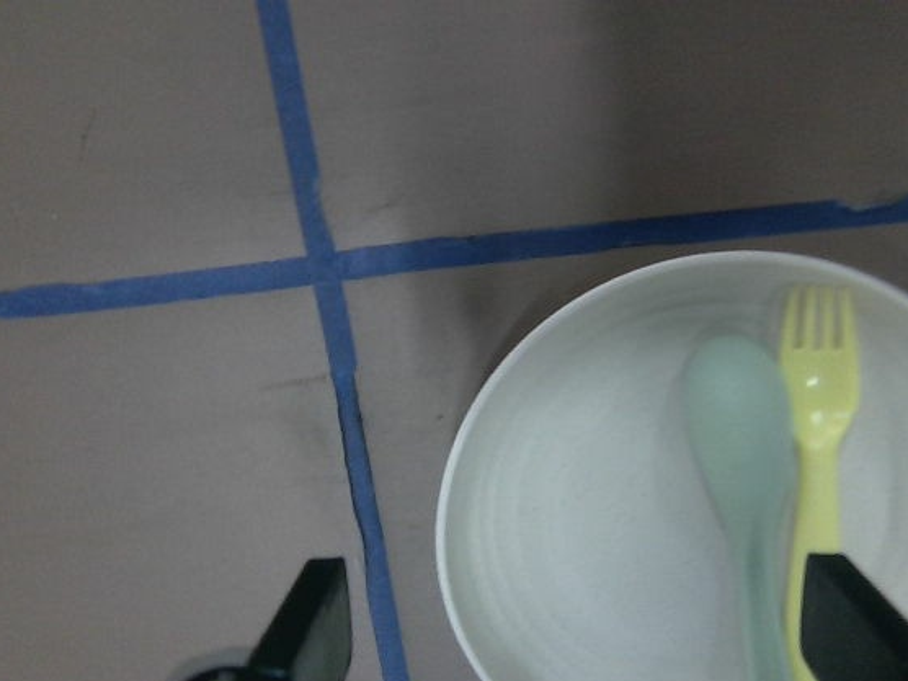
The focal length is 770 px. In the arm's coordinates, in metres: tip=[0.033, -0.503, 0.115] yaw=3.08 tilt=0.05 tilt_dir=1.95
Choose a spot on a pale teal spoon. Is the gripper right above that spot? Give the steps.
Pale teal spoon: pixel (737, 404)
Going straight down, the gripper lands at: (552, 421)
Error right in the picture: about 0.064 m
Error up in the picture: about 0.004 m
Picture right, in the arm's axes = (cos(yaw), sin(yaw)) = (cos(3.08), sin(3.08)) = (-0.998, 0.062)
Picture up, in the arm's axes = (-sin(yaw), cos(yaw)) = (-0.062, -0.998)
Move = error right * picture right + error up * picture up = 0.064 * (-0.998, 0.062) + 0.004 * (-0.062, -0.998) = (-0.064, 0.000) m
Target = tip + move = (0.033, -0.503) + (-0.064, 0.000) = (-0.031, -0.503) m
Length of the move = sqrt((-0.064)^2 + 0.000^2) = 0.064 m
Lined up (within 0.02 m)? 0.064 >= 0.02, so no
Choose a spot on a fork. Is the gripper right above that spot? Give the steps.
Fork: pixel (820, 335)
Going straight down, the gripper lands at: (552, 421)
Error right in the picture: about 0.087 m
Error up in the picture: about 0.029 m
Picture right, in the arm's axes = (cos(yaw), sin(yaw)) = (cos(3.08), sin(3.08)) = (-0.998, 0.062)
Picture up, in the arm's axes = (-sin(yaw), cos(yaw)) = (-0.062, -0.998)
Move = error right * picture right + error up * picture up = 0.087 * (-0.998, 0.062) + 0.029 * (-0.062, -0.998) = (-0.089, -0.024) m
Target = tip + move = (0.033, -0.503) + (-0.089, -0.024) = (-0.056, -0.527) m
Length of the move = sqrt((-0.089)^2 + (-0.024)^2) = 0.092 m
Lined up (within 0.02 m)? 0.092 >= 0.02, so no
